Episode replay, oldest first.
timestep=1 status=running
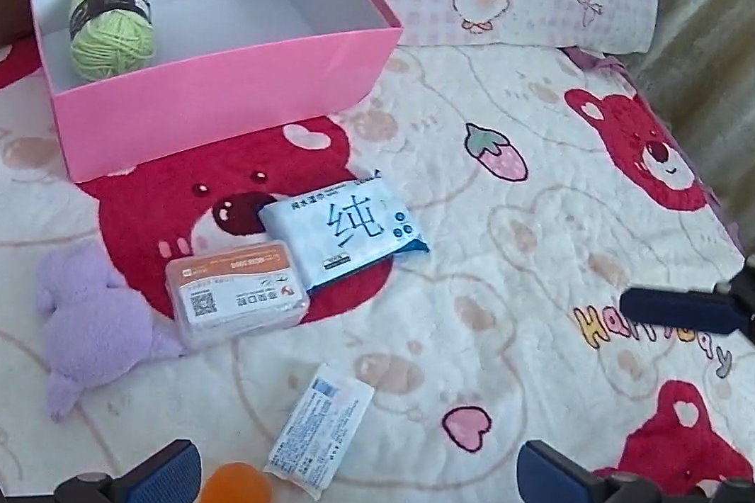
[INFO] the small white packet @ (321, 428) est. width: 1.7 inches
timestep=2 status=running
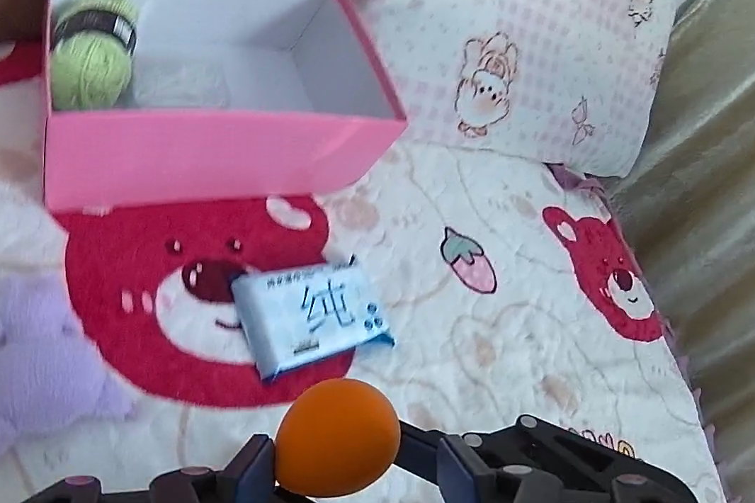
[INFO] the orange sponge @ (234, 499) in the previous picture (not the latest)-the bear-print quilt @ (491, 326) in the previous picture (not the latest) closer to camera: the orange sponge
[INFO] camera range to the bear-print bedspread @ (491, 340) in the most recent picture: 20.3 inches
